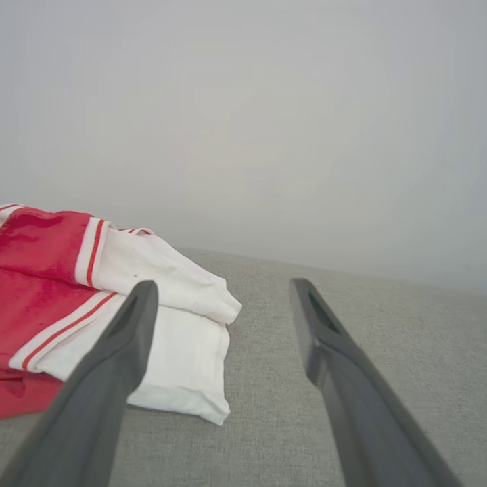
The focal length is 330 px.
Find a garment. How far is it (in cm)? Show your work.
Location: (20, 310)
Edge pixels: (19, 204), (19, 413)
Apparent size = 413 - 204 = 209 px
Physical size ~ 15.3 cm
Depth = focal length * physical size / apparent size = 330 * 15.3 / 209 = 24.2 cm
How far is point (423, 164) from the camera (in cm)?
56.7
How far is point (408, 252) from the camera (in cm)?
65.8
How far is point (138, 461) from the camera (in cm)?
20.0
